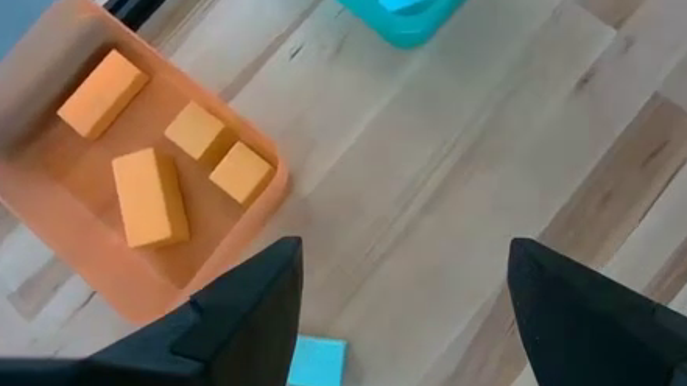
**Question:** The orange bin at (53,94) within 700 millimetres of the fingers' ends?
[A] No
[B] Yes
**Answer:** B

**Question:** Please state the horizontal and vertical adjustment that aligns the gripper's axis with the teal block.
[A] right 41 millimetres, down 159 millimetres
[B] left 41 millimetres, down 159 millimetres
[C] left 41 millimetres, up 159 millimetres
[D] right 41 millimetres, up 159 millimetres
**Answer:** B

**Question:** how much further forward from the fingertips to the teal block
[A] 282 millimetres
[B] 155 millimetres
**Answer:** B

